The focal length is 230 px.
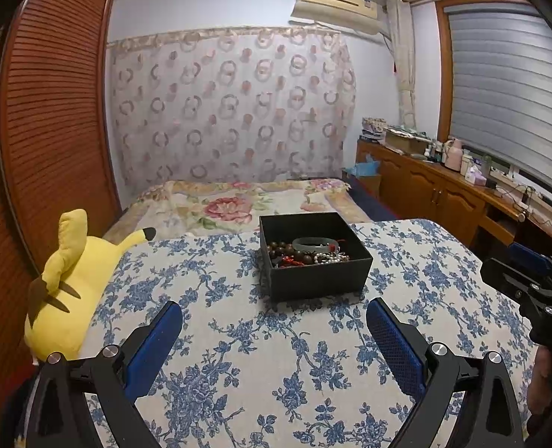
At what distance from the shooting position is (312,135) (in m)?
2.090

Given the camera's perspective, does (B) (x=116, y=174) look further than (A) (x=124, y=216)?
Yes

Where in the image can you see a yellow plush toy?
(63,293)

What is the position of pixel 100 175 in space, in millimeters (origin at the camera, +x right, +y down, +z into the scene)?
(-899, -265, 918)

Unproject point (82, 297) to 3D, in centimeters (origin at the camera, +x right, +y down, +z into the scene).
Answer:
(-45.1, 16.2, 37.4)

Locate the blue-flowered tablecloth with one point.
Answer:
(275, 376)

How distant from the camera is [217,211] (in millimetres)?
1149

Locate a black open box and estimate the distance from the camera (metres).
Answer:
(318, 280), 0.265 metres

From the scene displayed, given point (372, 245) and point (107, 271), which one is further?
point (107, 271)

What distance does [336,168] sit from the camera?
7.476 feet

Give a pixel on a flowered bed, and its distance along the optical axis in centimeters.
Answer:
(238,203), 123.5 centimeters

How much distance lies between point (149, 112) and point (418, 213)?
2.382 meters

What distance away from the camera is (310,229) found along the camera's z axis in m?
0.374

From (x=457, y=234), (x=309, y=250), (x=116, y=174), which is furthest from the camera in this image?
(x=116, y=174)

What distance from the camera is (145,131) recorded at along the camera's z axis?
1743 mm

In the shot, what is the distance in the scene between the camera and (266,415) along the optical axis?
15.0cm

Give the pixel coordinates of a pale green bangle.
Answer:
(315,243)

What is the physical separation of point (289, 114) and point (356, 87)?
0.786 meters

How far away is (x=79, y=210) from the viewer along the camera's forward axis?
43.6 cm

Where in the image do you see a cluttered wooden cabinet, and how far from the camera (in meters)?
[444, 184], 1.225 meters

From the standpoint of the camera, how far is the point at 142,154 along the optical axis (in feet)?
6.015

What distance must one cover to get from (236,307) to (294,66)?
216.7cm

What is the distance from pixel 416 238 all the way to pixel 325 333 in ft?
1.009
